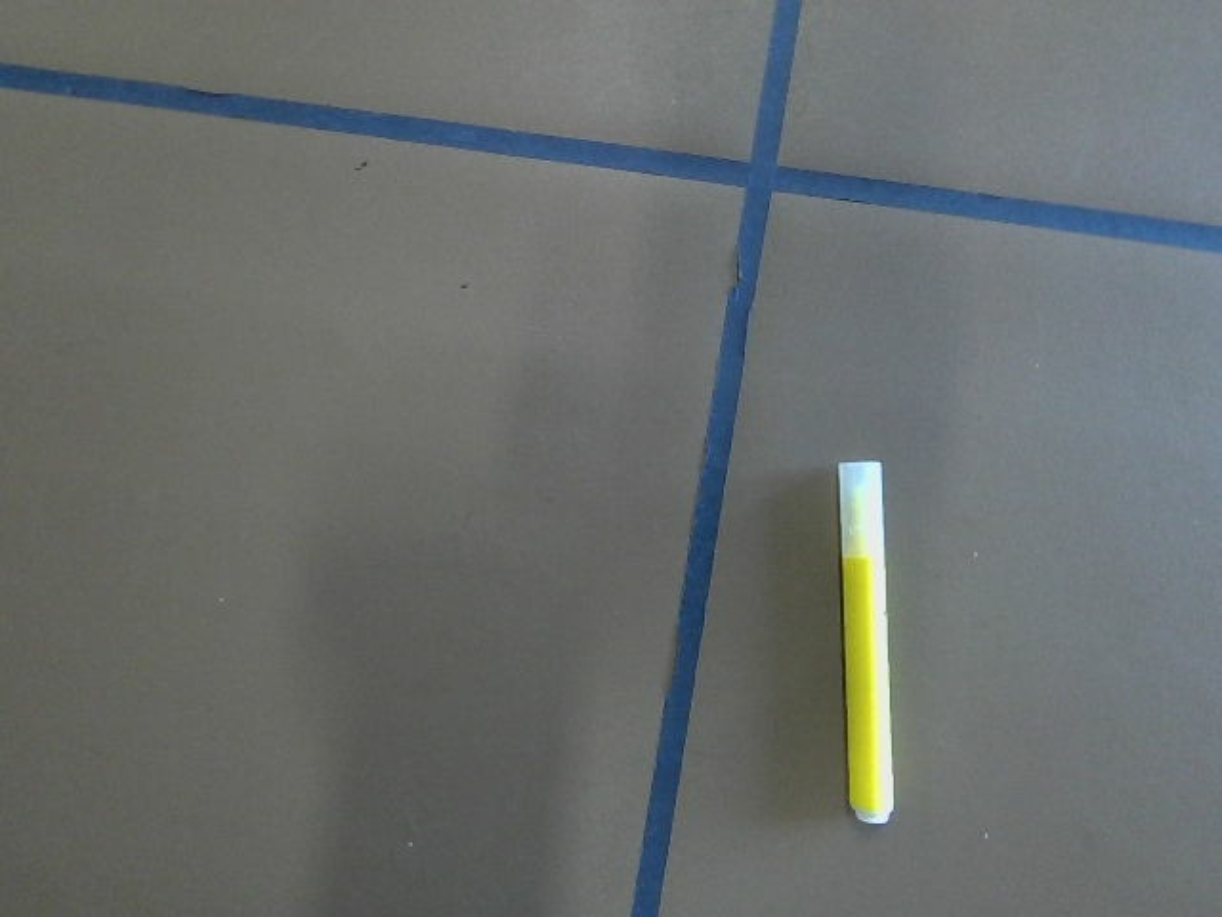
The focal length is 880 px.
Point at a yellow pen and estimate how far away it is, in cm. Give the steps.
Position in the image: (867, 648)
Edges: (859, 463), (871, 824)
Size in pixels = sqrt((871 - 859)**2 + (824 - 463)**2) = 361 px
Physical size ~ 13.4 cm
Distance from the camera = focal length * physical size / size in pixels = 880 * 13.4 / 361 = 32.7 cm
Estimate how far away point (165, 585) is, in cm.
35.4
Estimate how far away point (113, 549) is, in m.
0.355
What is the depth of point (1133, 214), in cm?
34.1
